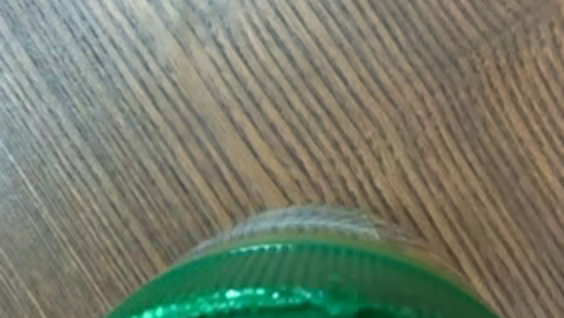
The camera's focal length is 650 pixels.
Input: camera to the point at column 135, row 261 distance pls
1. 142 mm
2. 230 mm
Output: 1
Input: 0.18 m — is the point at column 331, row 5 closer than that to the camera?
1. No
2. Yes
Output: 2
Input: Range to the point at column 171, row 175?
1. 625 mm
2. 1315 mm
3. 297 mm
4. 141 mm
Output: 4
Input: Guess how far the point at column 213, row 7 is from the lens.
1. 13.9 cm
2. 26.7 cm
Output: 1
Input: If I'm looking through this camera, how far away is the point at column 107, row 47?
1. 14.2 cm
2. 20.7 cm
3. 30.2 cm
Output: 1
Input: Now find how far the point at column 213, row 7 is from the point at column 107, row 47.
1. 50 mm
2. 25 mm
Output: 2
